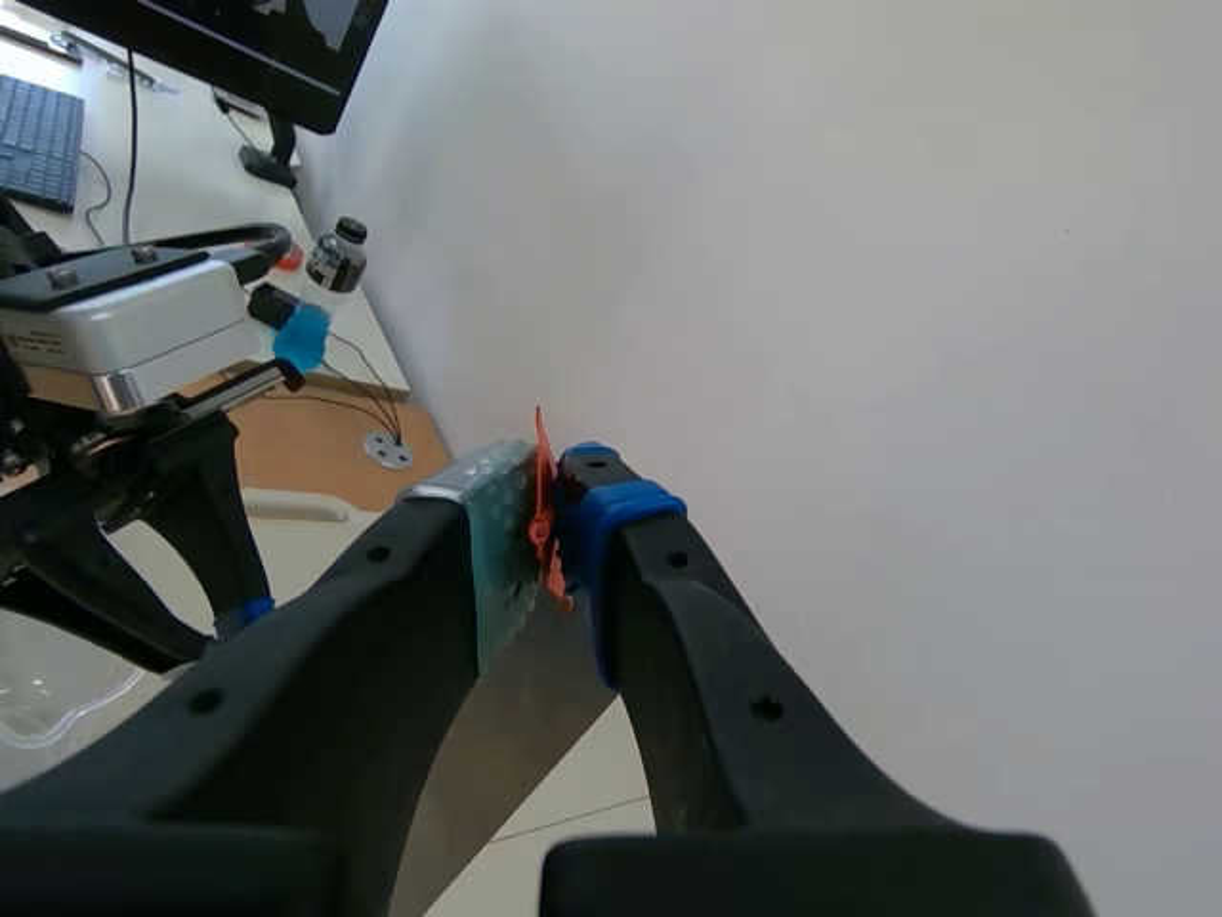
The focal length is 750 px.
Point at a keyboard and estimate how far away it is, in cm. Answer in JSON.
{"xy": [41, 119], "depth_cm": 113.3}
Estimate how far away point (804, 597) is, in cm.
68.8
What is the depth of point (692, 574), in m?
0.089
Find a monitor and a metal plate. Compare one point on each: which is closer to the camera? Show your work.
Monitor: pixel (291, 56), depth ≈ 121.9 cm
Metal plate: pixel (396, 457), depth ≈ 102.9 cm
Compare the depths: 102.9 < 121.9
Closer to the camera: metal plate
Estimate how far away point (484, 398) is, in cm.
106.9
